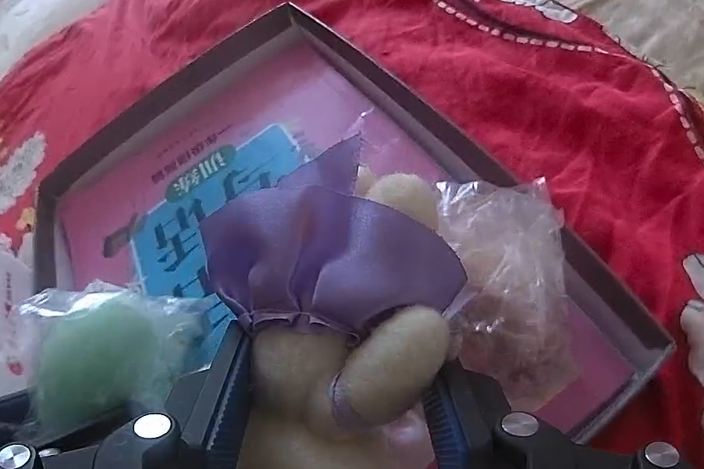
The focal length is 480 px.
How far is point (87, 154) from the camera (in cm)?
30.4
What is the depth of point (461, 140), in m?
0.195
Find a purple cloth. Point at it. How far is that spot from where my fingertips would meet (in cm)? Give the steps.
Where the fingertips would meet: pixel (344, 341), depth ≈ 12.9 cm
Purple cloth: pixel (303, 254), depth ≈ 10.6 cm
Ahead = object depth − fingertip depth = 10.6 − 12.9 = -2.3 cm
Right of the fingertips ≈ -0.9 cm
Down from the fingertips ≈ -2.7 cm
Total distance = √(ahead² + right² + down²) = √((-2.3)² + (-0.9)² + (-2.7)²) = 3.7 cm
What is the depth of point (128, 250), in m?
0.266
